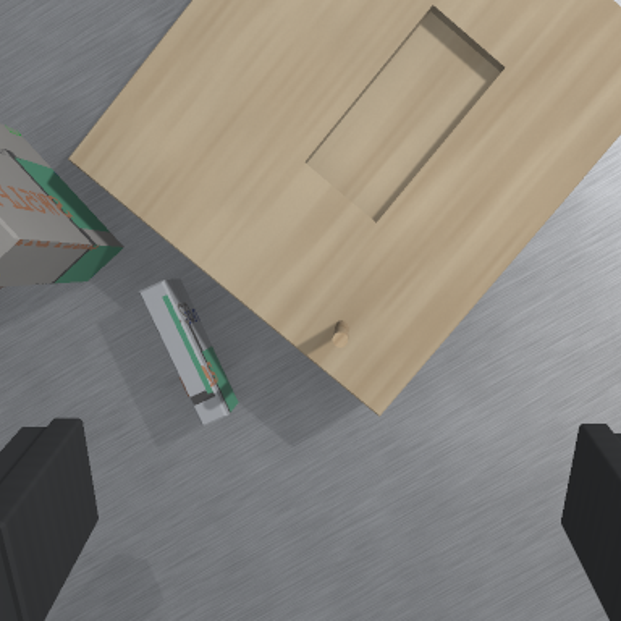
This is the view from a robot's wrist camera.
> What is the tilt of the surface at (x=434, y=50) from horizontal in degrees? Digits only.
0
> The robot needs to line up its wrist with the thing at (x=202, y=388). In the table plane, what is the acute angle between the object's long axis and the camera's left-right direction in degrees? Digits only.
65
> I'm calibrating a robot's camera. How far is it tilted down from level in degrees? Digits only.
84
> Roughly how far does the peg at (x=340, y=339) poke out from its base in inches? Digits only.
1.3
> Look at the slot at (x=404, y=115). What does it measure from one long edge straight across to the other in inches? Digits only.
1.2
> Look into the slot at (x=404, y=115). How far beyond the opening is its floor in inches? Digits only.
0.2
